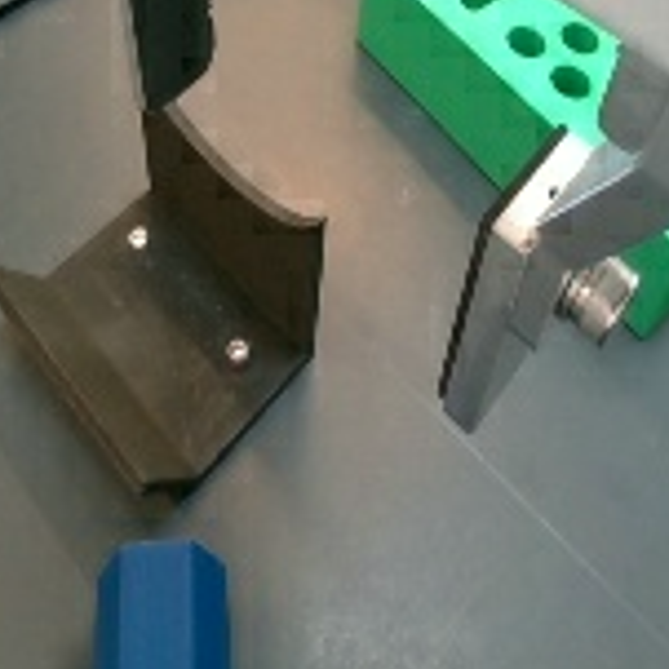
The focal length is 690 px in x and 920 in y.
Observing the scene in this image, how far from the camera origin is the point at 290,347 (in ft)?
1.110

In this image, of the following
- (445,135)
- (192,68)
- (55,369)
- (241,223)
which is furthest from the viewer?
(445,135)

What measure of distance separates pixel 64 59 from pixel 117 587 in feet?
0.958

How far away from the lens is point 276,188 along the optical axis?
0.396 m

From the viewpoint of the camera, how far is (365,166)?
0.410 m

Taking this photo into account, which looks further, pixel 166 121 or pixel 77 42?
pixel 77 42

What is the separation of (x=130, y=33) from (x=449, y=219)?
268 mm

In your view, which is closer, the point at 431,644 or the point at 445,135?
the point at 431,644

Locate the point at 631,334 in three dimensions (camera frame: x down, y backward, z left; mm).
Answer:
(0, -371, -153)

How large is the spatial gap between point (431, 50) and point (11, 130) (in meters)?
0.252

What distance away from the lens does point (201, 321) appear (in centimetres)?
34.0

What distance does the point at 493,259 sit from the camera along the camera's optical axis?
0.116 metres

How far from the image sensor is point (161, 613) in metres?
0.236

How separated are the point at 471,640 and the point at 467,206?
189 millimetres

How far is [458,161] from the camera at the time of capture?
41.9 centimetres

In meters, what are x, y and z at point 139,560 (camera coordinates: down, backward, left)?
(0.061, -0.244, 0.070)

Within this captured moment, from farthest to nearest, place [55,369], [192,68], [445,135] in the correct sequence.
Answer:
[445,135]
[55,369]
[192,68]

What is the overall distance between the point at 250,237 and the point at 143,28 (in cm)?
17.2

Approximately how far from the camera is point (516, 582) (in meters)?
0.303

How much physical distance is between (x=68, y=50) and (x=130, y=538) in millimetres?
261

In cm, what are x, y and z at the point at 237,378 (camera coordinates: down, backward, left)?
(1.6, -32.7, 4.7)

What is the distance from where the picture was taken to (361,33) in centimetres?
45.5

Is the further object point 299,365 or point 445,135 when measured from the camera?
point 445,135
